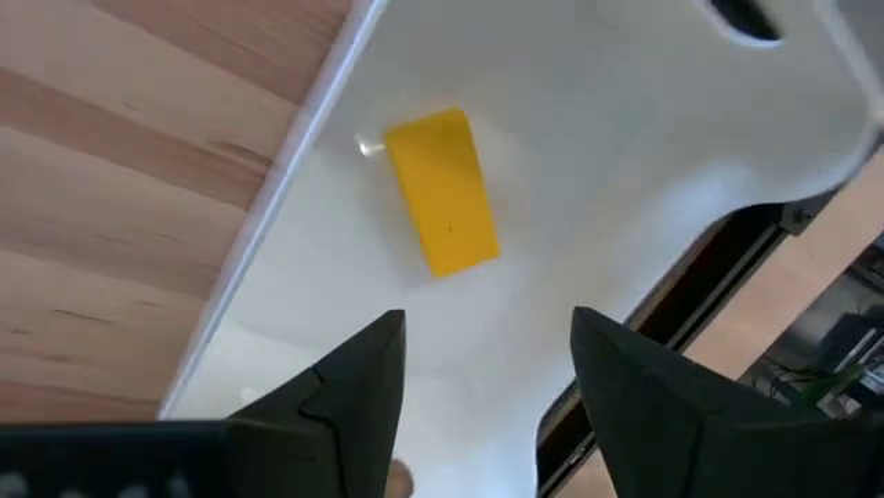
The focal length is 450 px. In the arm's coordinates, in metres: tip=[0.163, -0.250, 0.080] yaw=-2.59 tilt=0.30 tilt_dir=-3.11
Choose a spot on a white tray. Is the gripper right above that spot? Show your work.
White tray: pixel (608, 166)
Spot straight below the gripper: (426, 208)
Offset right in the picture ≈ 0.090 m
Offset up in the picture ≈ 0.003 m
Picture right, in the arm's axes = (cos(yaw), sin(yaw)) = (cos(-2.59), sin(-2.59)) = (-0.852, -0.524)
Picture up, in the arm's axes = (-sin(yaw), cos(yaw)) = (0.524, -0.852)
Move = offset right * picture right + offset up * picture up = 0.090 * (-0.852, -0.524) + 0.003 * (0.524, -0.852) = (-0.075, -0.050) m
Goal = tip + move = (0.163, -0.250) + (-0.075, -0.050) = (0.088, -0.300) m
Length of the move = sqrt((-0.075)^2 + (-0.050)^2) = 0.090 m
Lined up (within 0.02 m)? 0.090 >= 0.02, so no
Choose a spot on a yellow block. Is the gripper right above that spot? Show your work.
Yellow block: pixel (439, 212)
Spot straight below the gripper: (426, 208)
Offset right in the picture ≈ 0.006 m
Offset up in the picture ≈ -0.002 m
Picture right, in the arm's axes = (cos(yaw), sin(yaw)) = (cos(-2.59), sin(-2.59)) = (-0.852, -0.524)
Picture up, in the arm's axes = (-sin(yaw), cos(yaw)) = (0.524, -0.852)
Move = offset right * picture right + offset up * picture up = 0.006 * (-0.852, -0.524) + (-0.002) * (0.524, -0.852) = (-0.006, -0.001) m
Goal = tip + move = (0.163, -0.250) + (-0.006, -0.001) = (0.157, -0.251) m
Length of the move = sqrt((-0.006)^2 + (-0.001)^2) = 0.006 m
Lined up (within 0.02 m)? 0.006 < 0.02, so yes
